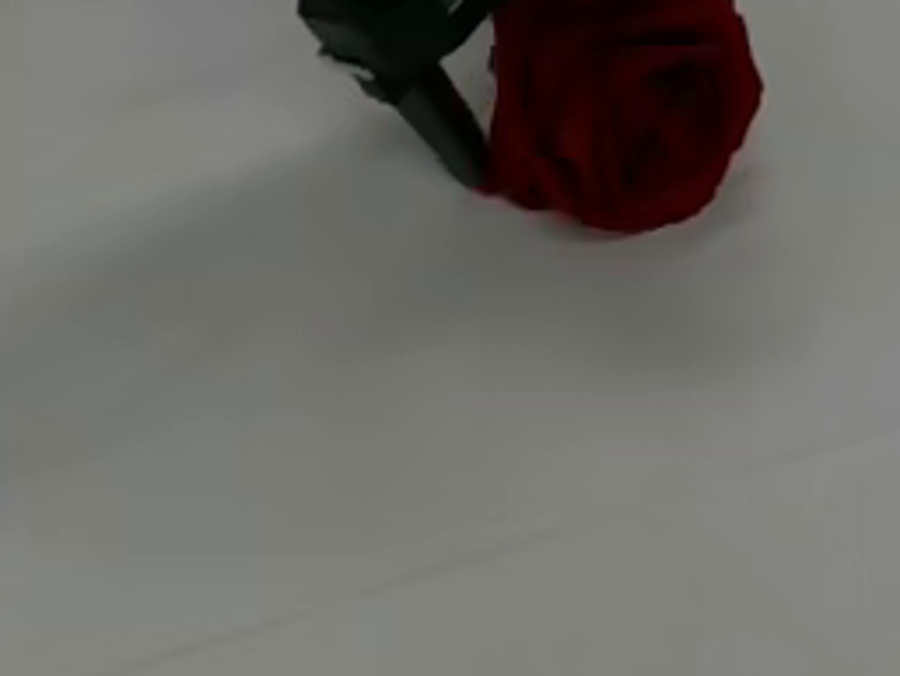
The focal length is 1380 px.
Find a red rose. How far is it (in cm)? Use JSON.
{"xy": [590, 99], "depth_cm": 42.0}
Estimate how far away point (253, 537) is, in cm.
42.1
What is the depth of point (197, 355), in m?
0.458
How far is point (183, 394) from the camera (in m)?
0.451
